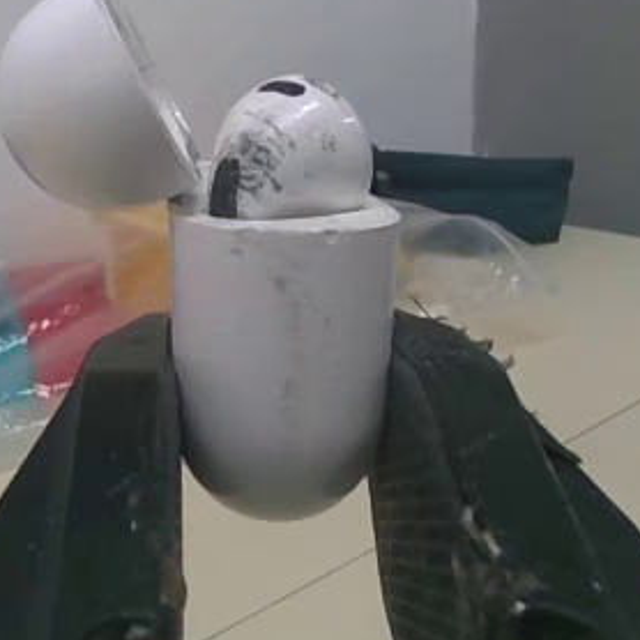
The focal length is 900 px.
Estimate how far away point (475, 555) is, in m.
0.06
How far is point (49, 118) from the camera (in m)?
0.08
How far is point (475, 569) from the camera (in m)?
0.06
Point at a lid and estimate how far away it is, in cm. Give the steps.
Location: (93, 125)
Edges: (32, 13), (133, 204)
Span in the image = √((133 - 32)² + (204 - 13)²) = 216 px
Physical span ≈ 1.9 cm
Distance = focal length · physical span / span in the image = 900 · 1.9 / 216 = 7.9 cm
